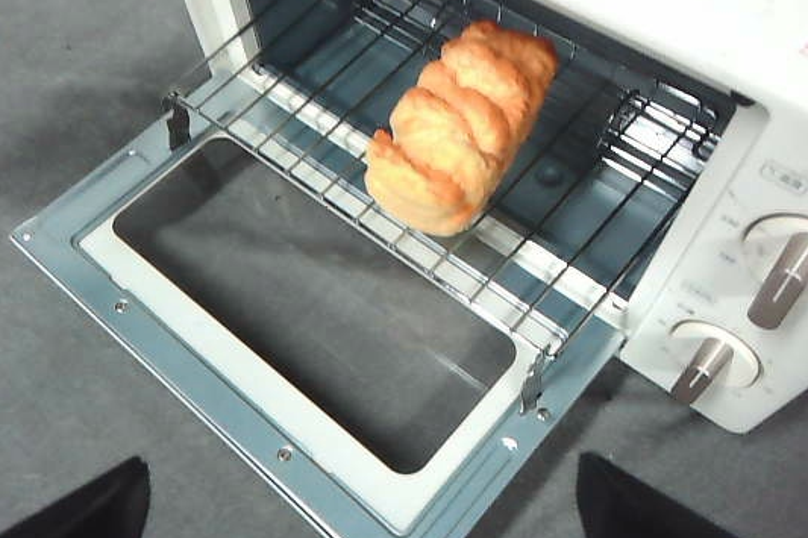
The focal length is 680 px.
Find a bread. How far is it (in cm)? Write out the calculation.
Pixel: (463, 121)
Endpoints: (400, 219), (513, 31)
Span in the image = sqrt((513 - 400)^2 + (219 - 31)^2) = 219 px
Real span: about 10.1 cm
Distance from the camera = focal length * real span / span in the image = 680 * 10.1 / 219 = 31.4 cm
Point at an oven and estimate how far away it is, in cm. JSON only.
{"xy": [385, 367], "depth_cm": 38.0}
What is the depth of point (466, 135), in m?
0.30
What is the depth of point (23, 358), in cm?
39.7
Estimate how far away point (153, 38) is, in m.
0.51
